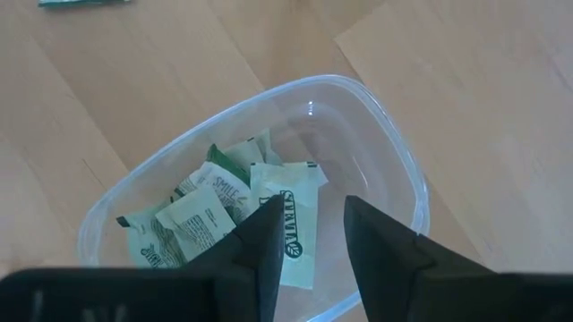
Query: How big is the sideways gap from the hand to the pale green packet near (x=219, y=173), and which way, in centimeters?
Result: Left by 4.5 cm.
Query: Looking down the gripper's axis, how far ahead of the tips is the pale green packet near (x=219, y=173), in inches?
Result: Around 1.6 in.
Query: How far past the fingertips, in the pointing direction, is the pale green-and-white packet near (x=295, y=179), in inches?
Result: Around 1.3 in.
